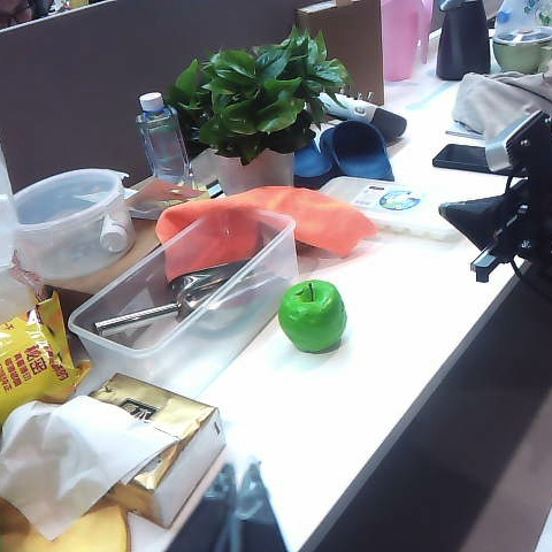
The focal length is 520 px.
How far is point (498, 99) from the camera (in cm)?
106.7
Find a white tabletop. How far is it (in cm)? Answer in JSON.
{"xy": [420, 299], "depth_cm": 67.0}
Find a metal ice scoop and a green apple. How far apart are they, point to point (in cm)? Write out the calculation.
Metal ice scoop: at (182, 294), depth ≈ 67.3 cm
Green apple: at (312, 314), depth ≈ 57.3 cm
Difference in the image plane ≈ 16.5 cm
Depth difference = 67.3 - 57.3 = 10.0 cm
Straight-line distance = √(difference in the image plane² + depth difference²) = √(16.5² + 10.0²) = 19.3 cm
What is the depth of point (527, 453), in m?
1.304
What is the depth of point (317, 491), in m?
0.475
